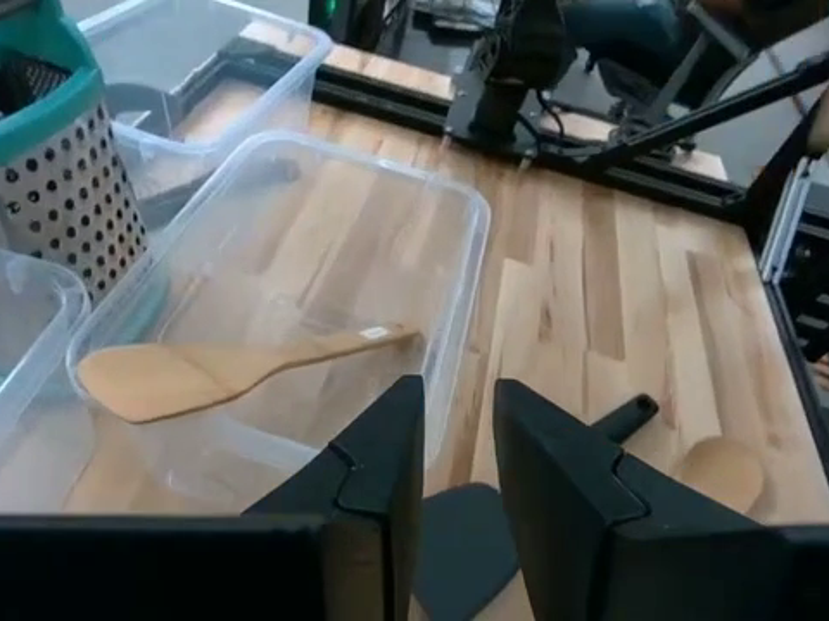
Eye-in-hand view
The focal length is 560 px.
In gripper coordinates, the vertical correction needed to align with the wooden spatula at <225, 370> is 0.074 m down.
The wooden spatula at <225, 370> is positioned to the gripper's left.
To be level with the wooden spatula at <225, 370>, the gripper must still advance 0.175 m.
